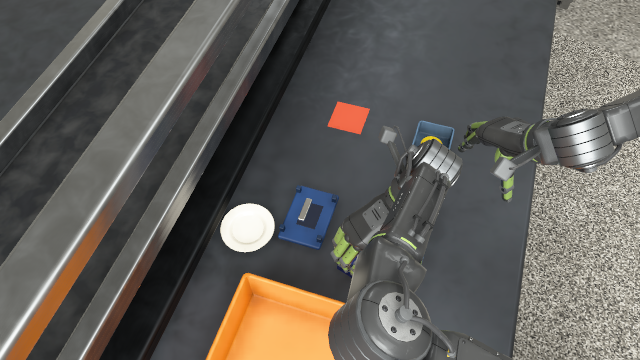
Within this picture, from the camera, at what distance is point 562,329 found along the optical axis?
5.832 ft

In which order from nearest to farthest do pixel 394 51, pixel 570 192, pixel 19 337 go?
pixel 19 337 < pixel 394 51 < pixel 570 192

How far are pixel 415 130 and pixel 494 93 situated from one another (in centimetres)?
22.8

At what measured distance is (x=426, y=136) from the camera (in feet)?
3.716

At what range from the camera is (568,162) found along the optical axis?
0.640m

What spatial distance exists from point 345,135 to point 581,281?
1.269 metres

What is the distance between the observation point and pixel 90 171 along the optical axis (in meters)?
0.693

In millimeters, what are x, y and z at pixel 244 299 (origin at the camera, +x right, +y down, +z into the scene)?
(-134, 213, 891)

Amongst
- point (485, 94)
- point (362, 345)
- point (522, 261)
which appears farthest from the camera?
point (485, 94)

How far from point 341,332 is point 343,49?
0.926 meters

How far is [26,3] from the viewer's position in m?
1.445

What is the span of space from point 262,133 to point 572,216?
1477 mm

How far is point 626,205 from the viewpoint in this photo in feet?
6.706

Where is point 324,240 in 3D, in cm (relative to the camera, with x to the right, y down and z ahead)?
(0.9, 12.1, 100.1)

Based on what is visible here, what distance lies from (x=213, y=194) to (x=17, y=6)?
93.8 cm

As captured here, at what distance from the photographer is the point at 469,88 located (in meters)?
1.213

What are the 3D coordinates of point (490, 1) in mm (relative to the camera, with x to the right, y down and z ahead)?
(473, -496, 1388)

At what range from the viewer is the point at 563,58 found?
8.248ft

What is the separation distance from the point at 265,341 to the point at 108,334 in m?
0.264

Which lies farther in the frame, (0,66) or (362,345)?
(0,66)

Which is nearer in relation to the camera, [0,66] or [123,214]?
[123,214]

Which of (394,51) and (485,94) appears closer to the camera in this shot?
(485,94)

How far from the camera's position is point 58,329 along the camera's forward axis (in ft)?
2.577
